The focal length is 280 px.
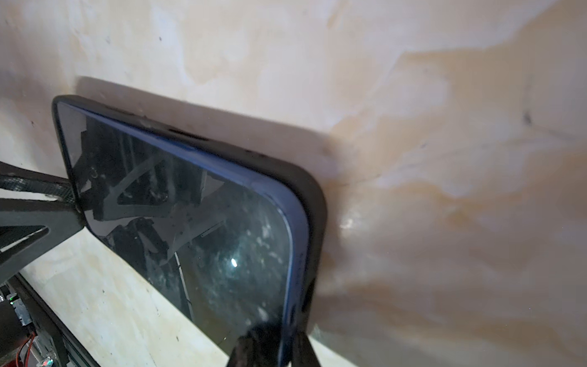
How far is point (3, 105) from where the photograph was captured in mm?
204

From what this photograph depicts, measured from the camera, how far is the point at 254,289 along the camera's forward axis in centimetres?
8.3

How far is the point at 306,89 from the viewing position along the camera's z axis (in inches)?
2.96

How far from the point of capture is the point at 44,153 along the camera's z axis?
18.6 centimetres

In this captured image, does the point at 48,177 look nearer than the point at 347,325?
No

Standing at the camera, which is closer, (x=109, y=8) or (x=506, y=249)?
(x=506, y=249)

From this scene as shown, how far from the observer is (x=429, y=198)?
6.8 centimetres

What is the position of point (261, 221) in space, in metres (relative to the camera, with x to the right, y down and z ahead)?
(-0.009, 0.010, 0.074)

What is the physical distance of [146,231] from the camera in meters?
0.111

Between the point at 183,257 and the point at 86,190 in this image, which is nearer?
the point at 183,257

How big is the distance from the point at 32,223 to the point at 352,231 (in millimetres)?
157

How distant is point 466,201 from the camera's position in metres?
0.065

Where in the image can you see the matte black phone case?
[317, 219]

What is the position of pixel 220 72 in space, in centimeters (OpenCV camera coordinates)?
(-2.3, -3.3, 8.8)

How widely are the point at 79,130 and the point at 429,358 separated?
0.156 meters

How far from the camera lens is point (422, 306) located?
7.7 cm

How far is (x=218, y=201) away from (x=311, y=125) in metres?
0.034

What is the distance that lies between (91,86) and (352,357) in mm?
157
